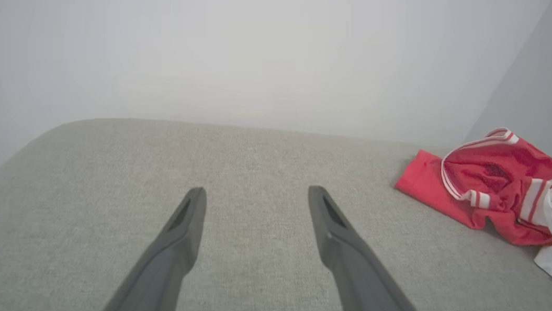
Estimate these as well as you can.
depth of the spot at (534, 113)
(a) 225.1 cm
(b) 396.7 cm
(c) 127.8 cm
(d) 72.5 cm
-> (d)
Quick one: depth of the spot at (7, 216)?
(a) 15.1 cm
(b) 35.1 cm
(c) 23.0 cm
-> (c)
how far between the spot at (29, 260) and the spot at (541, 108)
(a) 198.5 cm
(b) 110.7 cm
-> (b)
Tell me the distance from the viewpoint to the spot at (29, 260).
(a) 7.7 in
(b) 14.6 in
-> (a)
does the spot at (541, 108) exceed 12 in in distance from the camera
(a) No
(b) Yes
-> (b)
